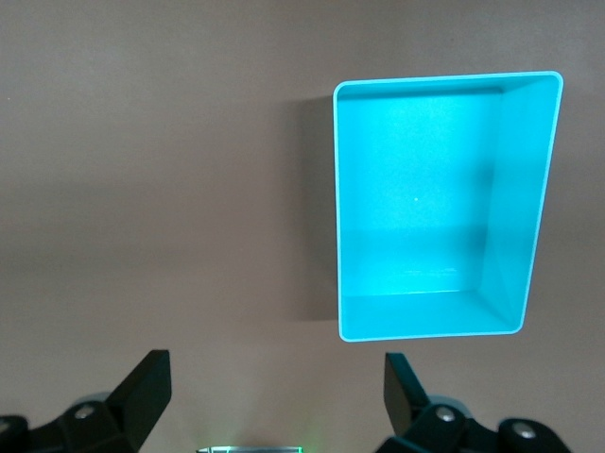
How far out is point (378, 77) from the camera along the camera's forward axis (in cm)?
46.1

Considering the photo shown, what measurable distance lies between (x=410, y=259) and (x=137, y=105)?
0.431 m

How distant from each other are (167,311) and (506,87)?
566 mm

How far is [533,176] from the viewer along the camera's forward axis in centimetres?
41.8

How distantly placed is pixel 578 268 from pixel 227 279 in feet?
1.727

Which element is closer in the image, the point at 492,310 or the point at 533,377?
the point at 492,310

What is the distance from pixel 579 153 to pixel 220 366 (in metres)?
0.616

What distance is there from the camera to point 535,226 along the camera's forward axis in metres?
0.420

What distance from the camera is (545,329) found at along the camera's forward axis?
0.577m

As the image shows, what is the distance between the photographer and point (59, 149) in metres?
0.488

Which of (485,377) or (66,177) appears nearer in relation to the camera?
(66,177)

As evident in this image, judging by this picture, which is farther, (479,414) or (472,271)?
(479,414)

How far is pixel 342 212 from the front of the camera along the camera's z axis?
1.702ft

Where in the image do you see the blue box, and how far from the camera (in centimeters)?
[510,208], 46.4 centimeters

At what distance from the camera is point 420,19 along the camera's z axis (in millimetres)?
440

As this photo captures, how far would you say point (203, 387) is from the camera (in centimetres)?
61.2

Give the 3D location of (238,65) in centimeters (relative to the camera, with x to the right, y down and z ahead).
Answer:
(-8.3, -20.4, 45.6)

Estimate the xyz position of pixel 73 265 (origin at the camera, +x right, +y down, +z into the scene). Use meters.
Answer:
(-0.345, 0.056, 0.541)
